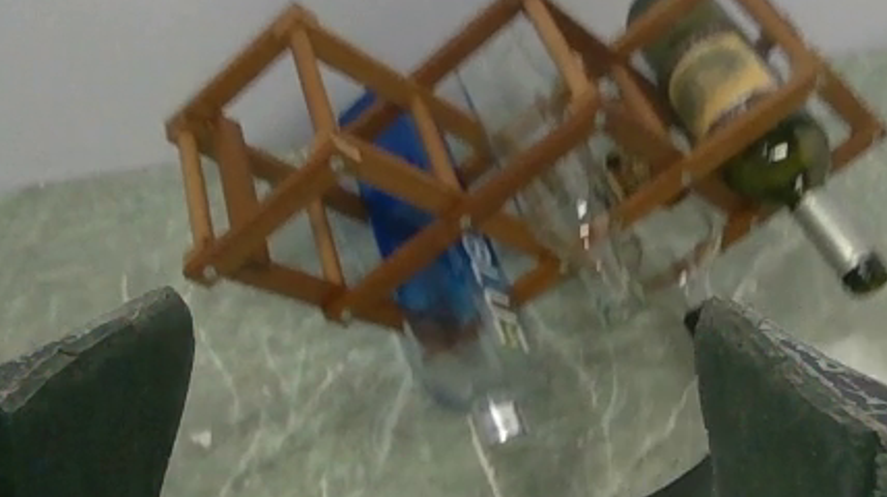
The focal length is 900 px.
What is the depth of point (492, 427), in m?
0.545
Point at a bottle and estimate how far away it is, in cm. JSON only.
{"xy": [709, 69], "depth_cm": 63.6}
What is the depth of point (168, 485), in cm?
58.4
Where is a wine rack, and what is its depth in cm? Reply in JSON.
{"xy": [606, 100], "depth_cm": 52.2}
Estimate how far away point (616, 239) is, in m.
0.573
